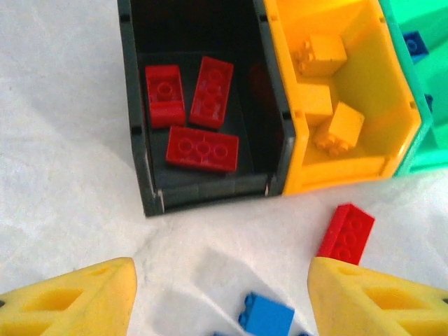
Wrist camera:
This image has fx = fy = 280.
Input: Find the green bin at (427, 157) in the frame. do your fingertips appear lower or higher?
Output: Lower
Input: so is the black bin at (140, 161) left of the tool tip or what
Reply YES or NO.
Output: YES
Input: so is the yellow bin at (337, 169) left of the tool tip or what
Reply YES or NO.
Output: NO
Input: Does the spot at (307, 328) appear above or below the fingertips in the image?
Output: Below
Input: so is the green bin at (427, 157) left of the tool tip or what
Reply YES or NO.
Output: NO
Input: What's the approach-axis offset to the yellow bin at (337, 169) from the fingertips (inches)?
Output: Approx. 6.1 in
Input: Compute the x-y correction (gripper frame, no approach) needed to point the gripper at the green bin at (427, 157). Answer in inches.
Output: Right: 8.2 in, down: 1.5 in
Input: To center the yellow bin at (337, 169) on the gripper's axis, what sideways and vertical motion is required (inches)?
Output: Right: 4.2 in, down: 1.5 in
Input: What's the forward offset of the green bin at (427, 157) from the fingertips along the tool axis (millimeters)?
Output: Approx. 182 mm
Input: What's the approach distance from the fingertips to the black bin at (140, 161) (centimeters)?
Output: Approx. 10.2 cm
